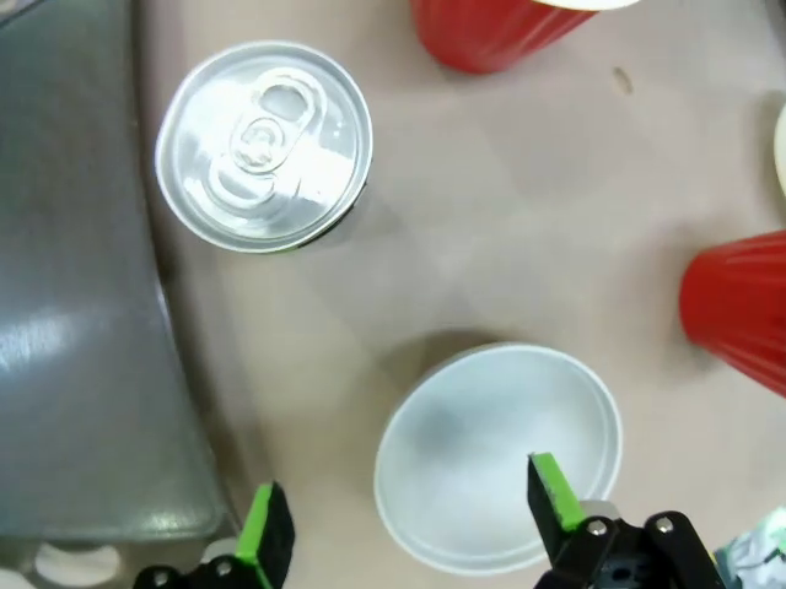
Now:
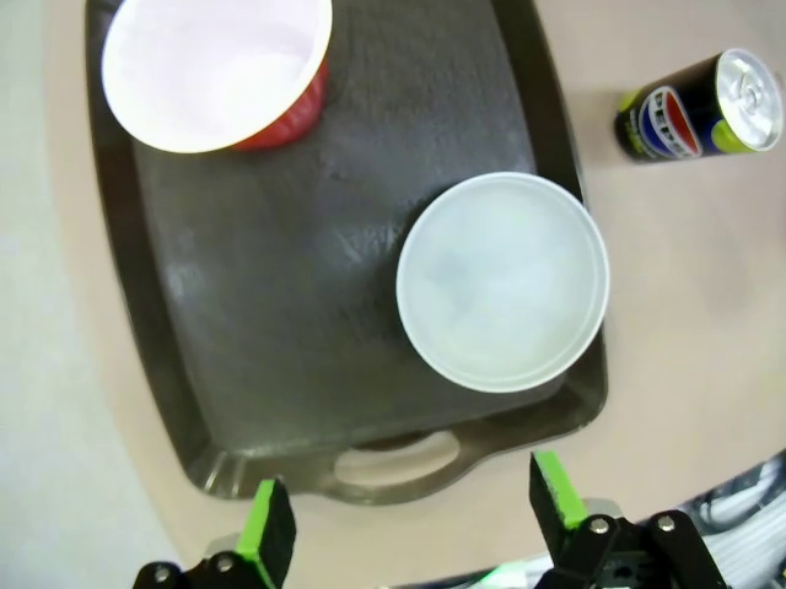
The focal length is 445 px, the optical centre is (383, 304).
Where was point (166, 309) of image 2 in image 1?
out of view
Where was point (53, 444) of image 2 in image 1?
out of view
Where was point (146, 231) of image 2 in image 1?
out of view
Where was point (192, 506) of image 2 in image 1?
out of view
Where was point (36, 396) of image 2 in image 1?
out of view
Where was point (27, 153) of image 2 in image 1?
out of view
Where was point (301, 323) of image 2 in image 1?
out of view
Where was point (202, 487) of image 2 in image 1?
out of view
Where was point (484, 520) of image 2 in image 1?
out of view
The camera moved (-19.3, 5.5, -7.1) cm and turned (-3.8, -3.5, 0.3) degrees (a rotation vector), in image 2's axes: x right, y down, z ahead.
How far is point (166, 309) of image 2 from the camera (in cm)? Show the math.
Match in image 1: out of view, so can't triangulate
Depth ≈ 26.0 cm
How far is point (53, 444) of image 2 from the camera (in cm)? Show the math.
Match in image 1: out of view, so can't triangulate
Depth ≈ 27.1 cm
